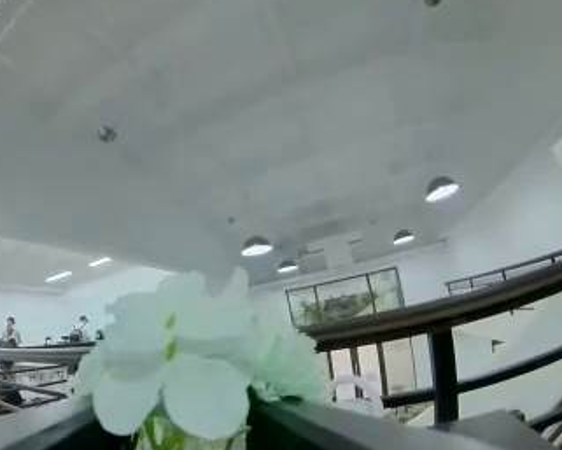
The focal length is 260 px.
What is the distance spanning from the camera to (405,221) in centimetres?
715.6

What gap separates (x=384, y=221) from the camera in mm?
7281

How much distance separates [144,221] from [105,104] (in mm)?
2016

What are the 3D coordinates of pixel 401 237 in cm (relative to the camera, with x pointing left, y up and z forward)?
(-286.0, -23.6, 647.9)

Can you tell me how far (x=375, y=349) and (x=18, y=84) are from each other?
9.824m

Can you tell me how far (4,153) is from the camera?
1811mm

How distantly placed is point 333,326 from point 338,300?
7032 mm

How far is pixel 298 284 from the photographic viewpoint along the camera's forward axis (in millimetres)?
7733

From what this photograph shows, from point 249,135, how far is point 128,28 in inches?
90.18

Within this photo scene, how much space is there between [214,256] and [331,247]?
2.987m

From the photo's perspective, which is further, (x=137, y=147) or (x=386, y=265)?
(x=386, y=265)

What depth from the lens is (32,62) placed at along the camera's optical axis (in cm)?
167.1

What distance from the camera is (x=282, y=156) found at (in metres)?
4.697

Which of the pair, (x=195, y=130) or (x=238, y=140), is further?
(x=238, y=140)

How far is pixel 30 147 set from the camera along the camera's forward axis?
2.134 meters

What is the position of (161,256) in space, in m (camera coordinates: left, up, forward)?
(2.078, -0.535, 4.333)

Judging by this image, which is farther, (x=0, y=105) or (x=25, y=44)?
(x=0, y=105)

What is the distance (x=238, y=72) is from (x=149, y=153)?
1.759 m

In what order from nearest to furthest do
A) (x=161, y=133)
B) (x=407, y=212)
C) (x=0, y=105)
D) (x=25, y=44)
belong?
1. (x=25, y=44)
2. (x=0, y=105)
3. (x=161, y=133)
4. (x=407, y=212)

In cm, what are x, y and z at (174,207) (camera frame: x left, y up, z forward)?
(200.0, 37.8, 479.8)

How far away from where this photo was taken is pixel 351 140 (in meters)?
4.695

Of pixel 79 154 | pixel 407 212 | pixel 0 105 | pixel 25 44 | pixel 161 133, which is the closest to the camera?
pixel 25 44

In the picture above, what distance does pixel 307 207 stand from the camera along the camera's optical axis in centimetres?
638.6
